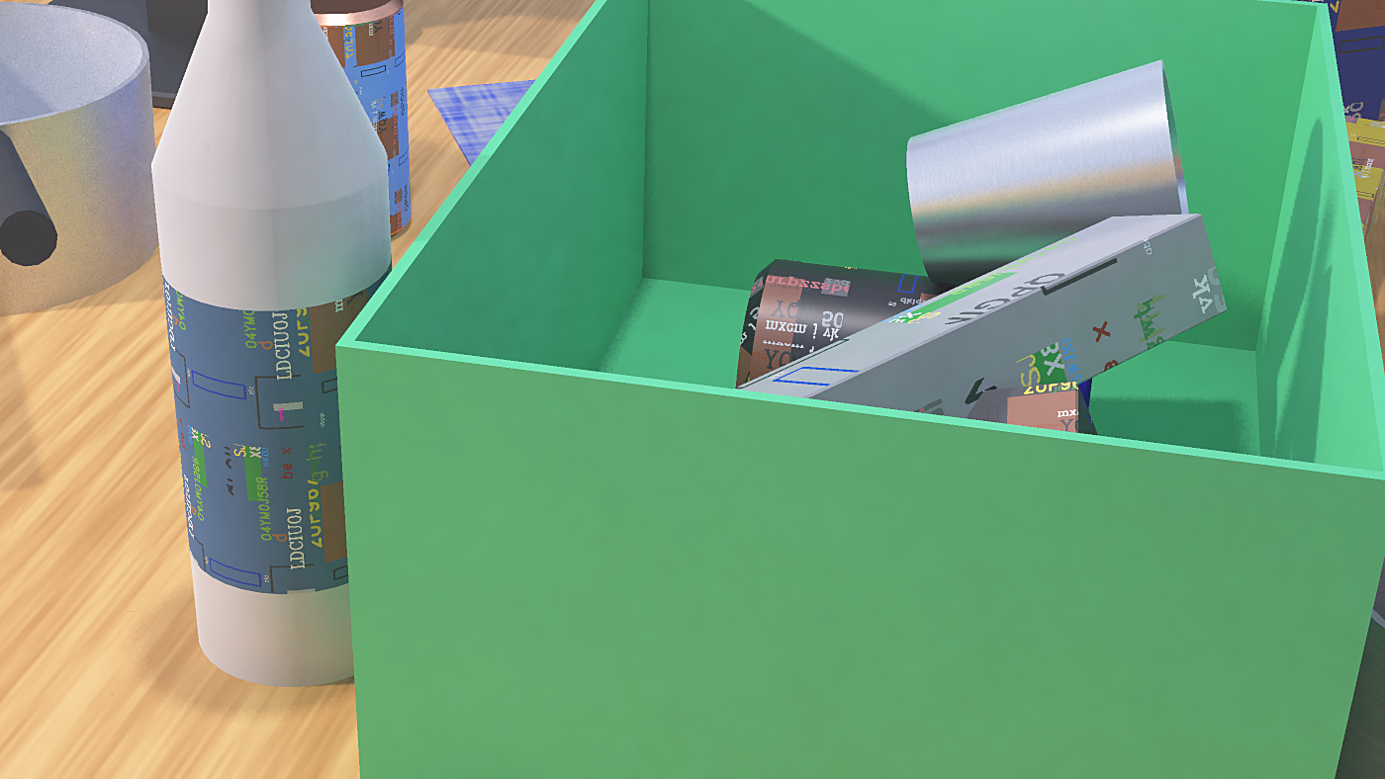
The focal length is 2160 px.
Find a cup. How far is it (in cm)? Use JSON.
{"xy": [1044, 172], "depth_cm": 81.1}
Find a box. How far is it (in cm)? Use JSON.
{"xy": [1024, 322], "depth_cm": 70.2}
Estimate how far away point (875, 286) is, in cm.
86.1
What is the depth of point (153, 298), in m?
1.023
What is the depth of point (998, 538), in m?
0.612
